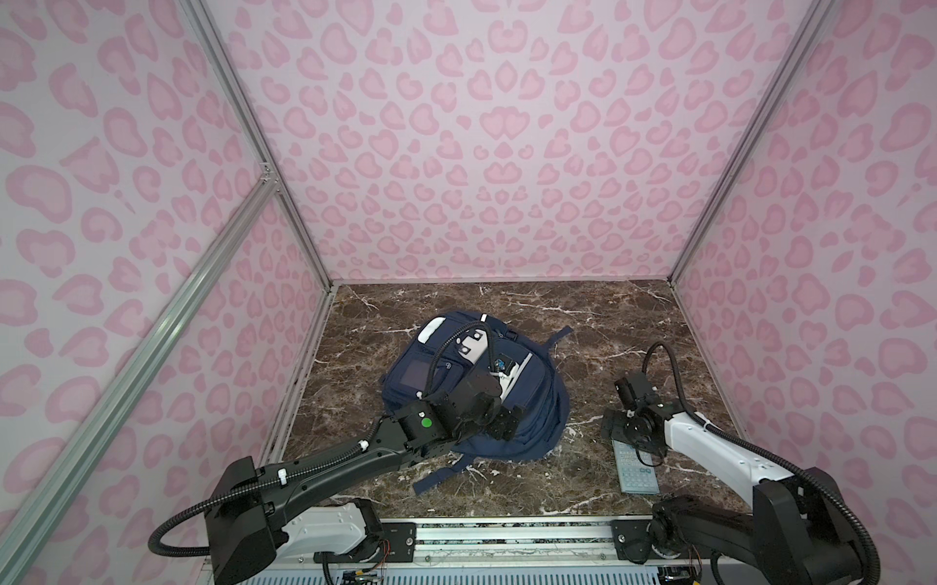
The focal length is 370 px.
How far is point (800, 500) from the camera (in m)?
0.459
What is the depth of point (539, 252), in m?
1.185
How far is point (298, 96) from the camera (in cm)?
83.4
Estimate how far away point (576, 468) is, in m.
0.848
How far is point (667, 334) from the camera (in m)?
1.087
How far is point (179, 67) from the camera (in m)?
0.690
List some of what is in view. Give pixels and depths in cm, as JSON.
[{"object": "aluminium diagonal frame bar", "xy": [196, 269], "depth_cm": 71.0}, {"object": "aluminium front rail frame", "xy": [470, 547], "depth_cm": 74.9}]
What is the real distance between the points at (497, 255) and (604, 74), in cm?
55.8
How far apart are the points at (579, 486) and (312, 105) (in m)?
1.068
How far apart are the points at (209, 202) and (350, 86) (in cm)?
39.4
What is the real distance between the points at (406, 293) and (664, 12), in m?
0.946
